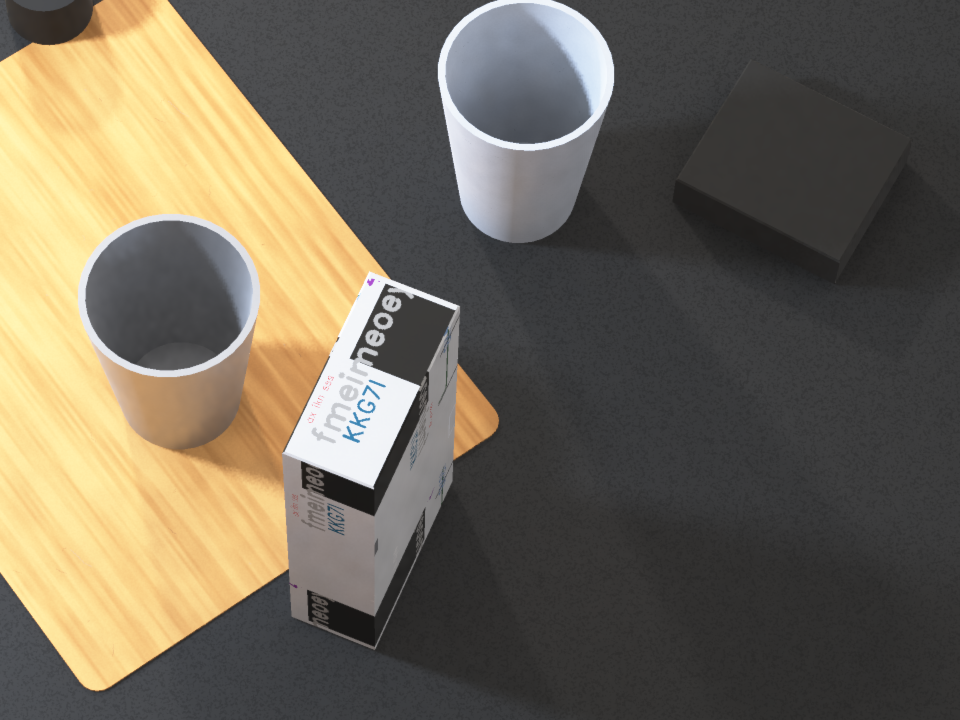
What's the depth of the cup near 523,99 in this frame? Report lengths in feet. 5.3 feet
If you stretched a string from the cup near 523,99 straight to the spot at 213,211, how long would it be? Report lengths in feet. 0.5 feet
Give me the range from the camera to the box near 371,459. Report lengths in feet. 4.6 feet
Please determine how far apart the spot at 506,241 and the box near 371,459 are. Report lengths in feet. 0.8 feet
